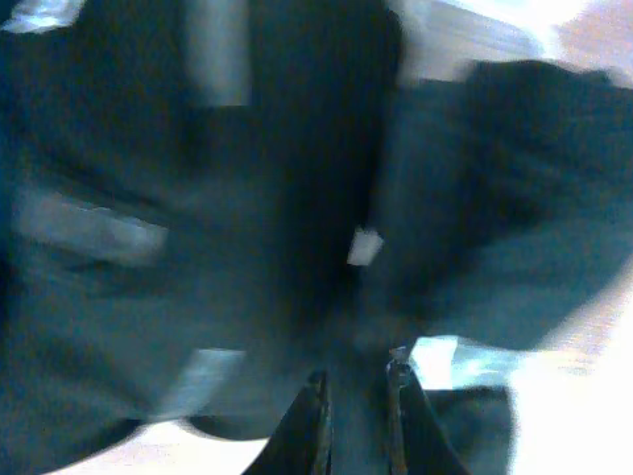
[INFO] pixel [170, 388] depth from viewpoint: 15.7 cm
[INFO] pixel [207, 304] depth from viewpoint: 14.8 cm
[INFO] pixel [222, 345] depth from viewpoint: 15.3 cm
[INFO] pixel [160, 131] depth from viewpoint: 13.1 cm
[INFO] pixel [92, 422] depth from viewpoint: 15.7 cm
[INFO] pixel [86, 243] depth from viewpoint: 13.3 cm
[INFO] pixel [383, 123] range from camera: 17.0 cm
